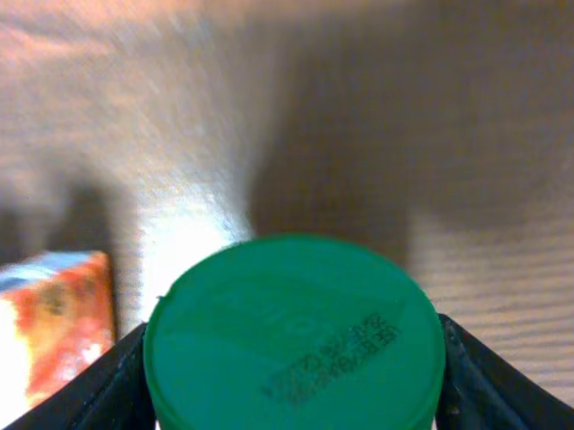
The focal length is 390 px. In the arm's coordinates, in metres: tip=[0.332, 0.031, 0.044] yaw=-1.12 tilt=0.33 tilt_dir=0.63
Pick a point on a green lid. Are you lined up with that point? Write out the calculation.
Green lid: at (294, 344)
Spot straight below the gripper: (286, 355)
Error right in the picture ≈ 0.003 m
Error up in the picture ≈ 0.012 m
Picture right, in the arm's axes = (cos(yaw), sin(yaw)) = (cos(-1.12), sin(-1.12)) = (0.436, -0.900)
Picture up, in the arm's axes = (-sin(yaw), cos(yaw)) = (0.900, 0.436)
Move = error right · picture right + error up · picture up = 0.003 · (0.436, -0.900) + 0.012 · (0.900, 0.436) = (0.012, 0.003) m
Goal = tip + move = (0.332, 0.031) + (0.012, 0.003) = (0.344, 0.034) m
Distance to move = √(0.012² + 0.003²) = 0.012 m
Lined up (within 0.02 m)? 0.012 < 0.02, so yes
